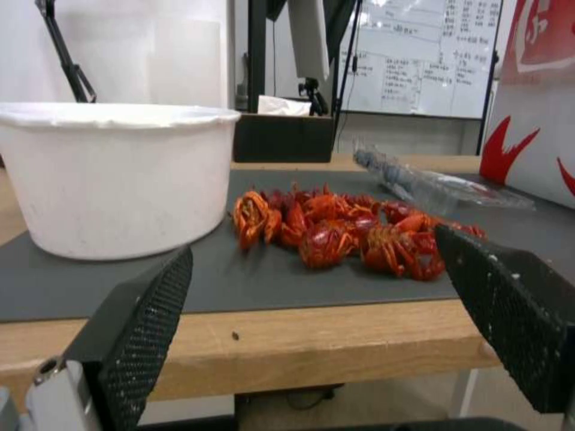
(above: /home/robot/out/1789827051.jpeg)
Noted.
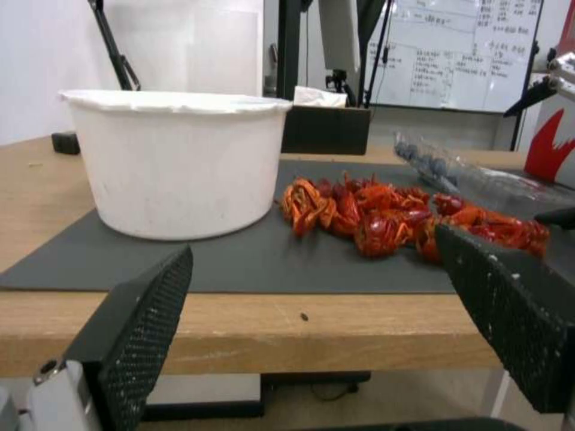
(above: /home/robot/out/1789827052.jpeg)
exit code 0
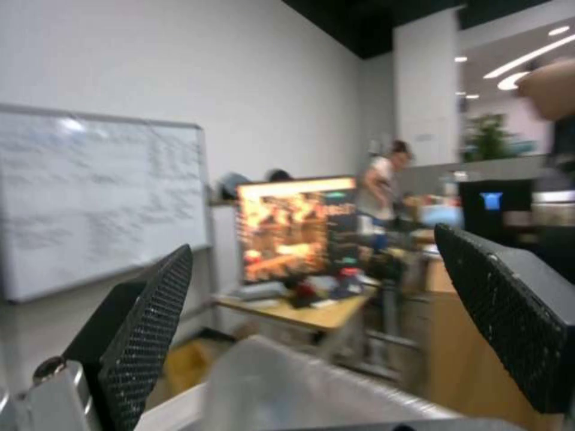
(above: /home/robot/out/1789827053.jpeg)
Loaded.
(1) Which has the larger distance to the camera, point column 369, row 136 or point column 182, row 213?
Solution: point column 369, row 136
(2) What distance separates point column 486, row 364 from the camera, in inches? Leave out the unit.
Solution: 47.0
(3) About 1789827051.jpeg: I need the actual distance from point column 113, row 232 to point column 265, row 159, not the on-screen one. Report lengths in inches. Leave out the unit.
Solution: 17.0
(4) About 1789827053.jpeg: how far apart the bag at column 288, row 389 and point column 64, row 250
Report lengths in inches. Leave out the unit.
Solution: 83.5
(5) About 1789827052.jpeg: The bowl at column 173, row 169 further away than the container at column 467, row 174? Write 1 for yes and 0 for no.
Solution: 0
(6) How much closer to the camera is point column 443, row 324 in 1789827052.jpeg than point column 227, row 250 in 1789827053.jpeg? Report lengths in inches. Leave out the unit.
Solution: 111.7
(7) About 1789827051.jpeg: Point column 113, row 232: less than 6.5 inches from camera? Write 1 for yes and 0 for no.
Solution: 0
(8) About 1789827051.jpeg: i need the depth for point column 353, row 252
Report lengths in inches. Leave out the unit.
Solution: 10.6
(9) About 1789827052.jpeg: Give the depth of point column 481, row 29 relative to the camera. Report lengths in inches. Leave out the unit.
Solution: 94.5
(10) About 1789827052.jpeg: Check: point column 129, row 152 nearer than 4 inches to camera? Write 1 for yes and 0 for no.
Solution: 0
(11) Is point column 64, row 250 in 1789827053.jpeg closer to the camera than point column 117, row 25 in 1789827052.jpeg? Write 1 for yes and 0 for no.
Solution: 0
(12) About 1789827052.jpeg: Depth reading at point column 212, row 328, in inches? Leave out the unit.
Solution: 7.2
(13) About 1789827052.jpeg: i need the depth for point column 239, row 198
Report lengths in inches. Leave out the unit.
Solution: 10.7
